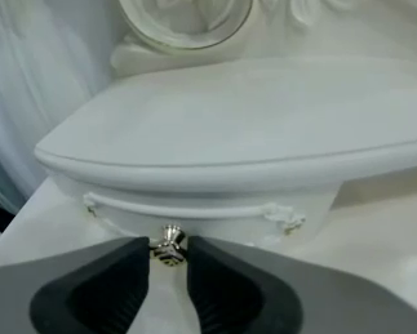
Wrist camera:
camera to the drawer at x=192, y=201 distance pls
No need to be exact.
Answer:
10 cm.
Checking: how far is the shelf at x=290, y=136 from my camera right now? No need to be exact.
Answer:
8 cm.
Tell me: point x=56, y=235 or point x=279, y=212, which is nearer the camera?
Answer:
Point x=279, y=212.
